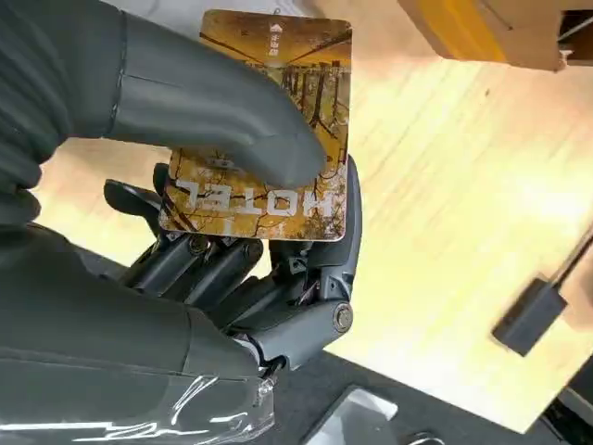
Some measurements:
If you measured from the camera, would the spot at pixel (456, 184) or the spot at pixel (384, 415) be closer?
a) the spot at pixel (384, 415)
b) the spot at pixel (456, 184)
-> b
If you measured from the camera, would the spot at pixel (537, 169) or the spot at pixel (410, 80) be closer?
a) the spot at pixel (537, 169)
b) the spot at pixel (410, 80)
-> b
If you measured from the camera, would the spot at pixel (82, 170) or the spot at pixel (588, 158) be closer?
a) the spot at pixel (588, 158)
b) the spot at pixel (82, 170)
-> b
